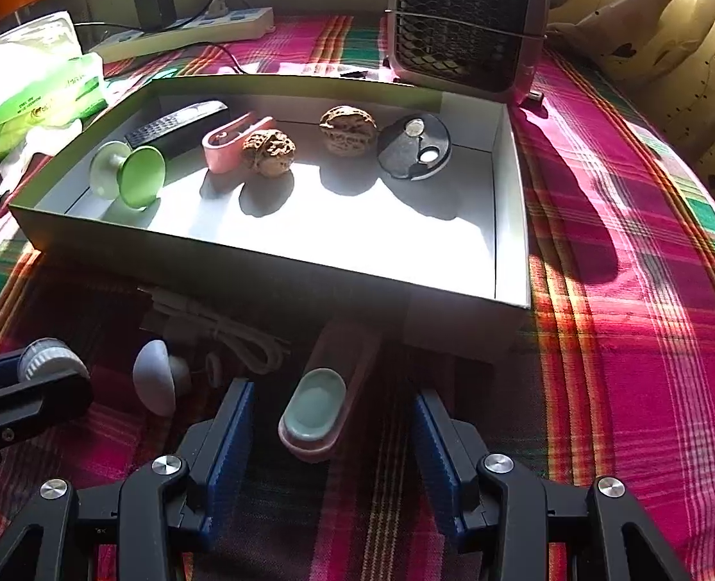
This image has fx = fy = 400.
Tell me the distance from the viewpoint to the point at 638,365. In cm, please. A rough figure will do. about 14 centimetres
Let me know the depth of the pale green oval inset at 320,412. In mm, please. about 105 millimetres
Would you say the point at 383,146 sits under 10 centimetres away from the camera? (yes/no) no
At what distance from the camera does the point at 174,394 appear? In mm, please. about 112 millimetres
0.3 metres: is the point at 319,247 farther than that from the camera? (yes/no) no
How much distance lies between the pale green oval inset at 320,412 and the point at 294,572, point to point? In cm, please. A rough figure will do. about 5 centimetres
